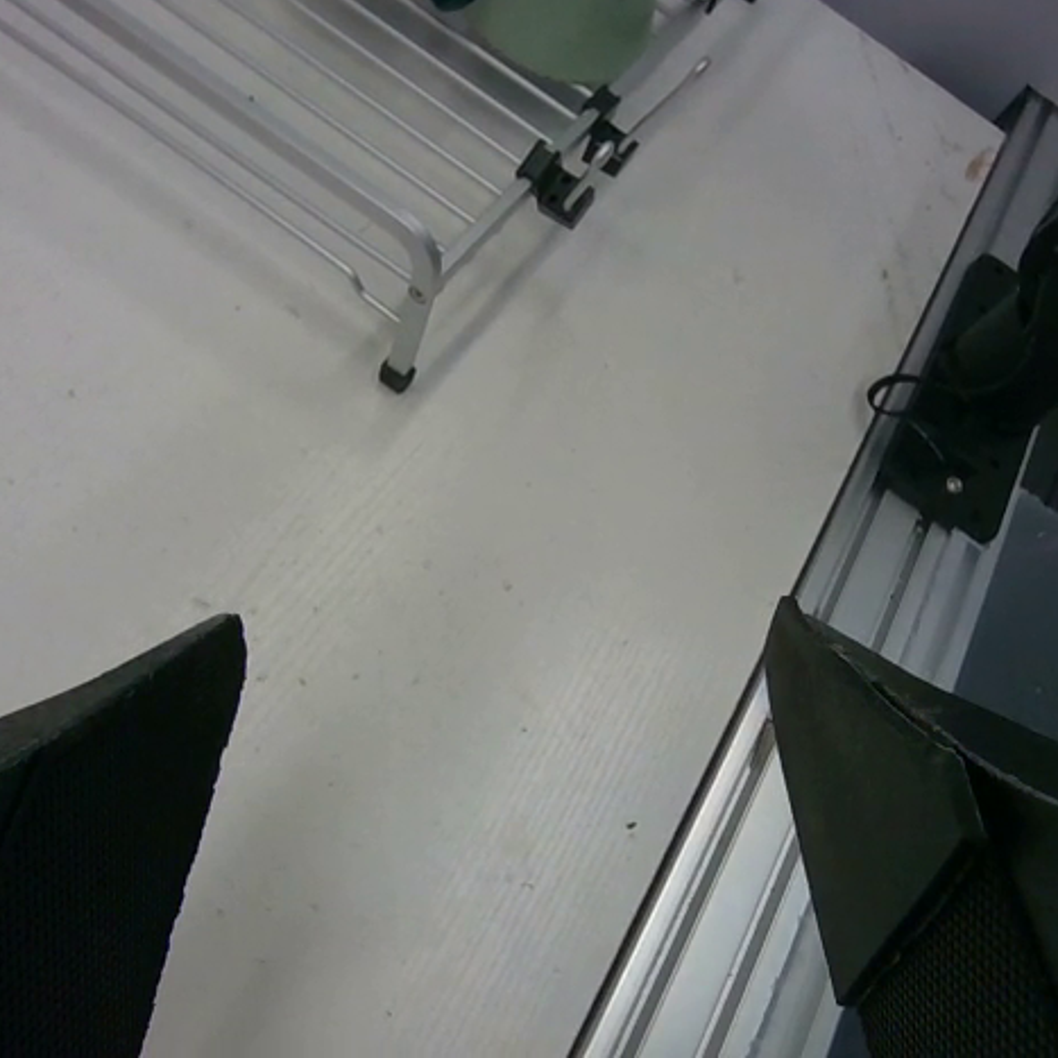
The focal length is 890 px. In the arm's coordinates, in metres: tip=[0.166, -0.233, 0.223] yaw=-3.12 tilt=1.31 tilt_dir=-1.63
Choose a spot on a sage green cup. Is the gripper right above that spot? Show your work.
Sage green cup: at (569, 26)
Going straight down, the gripper lands at: (370, 827)
Gap right in the image ≈ 0.056 m
Gap up in the image ≈ 0.362 m
Image right, in the arm's axes = (cos(yaw), sin(yaw)) = (cos(-3.12), sin(-3.12)) = (-1.000, -0.022)
Image up, in the arm's axes = (-sin(yaw), cos(yaw)) = (0.022, -1.000)
Move = gap right × image right + gap up × image up = 0.056 × (-1.000, -0.022) + 0.362 × (0.022, -1.000) = (-0.048, -0.363) m
New position = tip + move = (0.166, -0.233) + (-0.048, -0.363) = (0.118, -0.596) m
Length of the move = √((-0.048)² + (-0.363)²) = 0.366 m
Lined up (within 0.02 m)? 0.366 ≥ 0.02, so no
